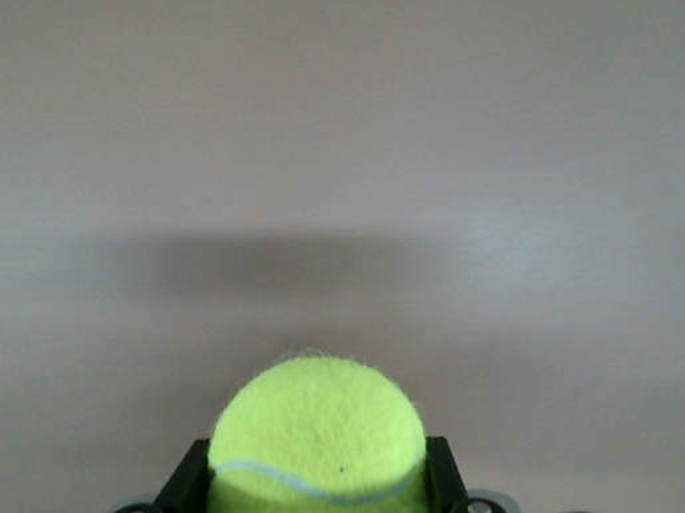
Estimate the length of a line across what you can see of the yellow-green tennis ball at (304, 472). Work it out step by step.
Physical span ≈ 5.3 cm
Opposite edges: (213, 472), (423, 472)
Apparent span = 423 - 213 = 210 px
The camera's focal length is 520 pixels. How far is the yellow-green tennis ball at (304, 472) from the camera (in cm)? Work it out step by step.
Distance = focal length * physical span / apparent span = 520 * 5.3 / 210 = 13.1 cm
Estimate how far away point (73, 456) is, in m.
0.254
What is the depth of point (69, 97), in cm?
24.9
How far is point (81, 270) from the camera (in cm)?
25.1
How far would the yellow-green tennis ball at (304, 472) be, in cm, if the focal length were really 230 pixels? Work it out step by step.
Distance = focal length * physical span / apparent span = 230 * 5.3 / 210 = 5.8 cm
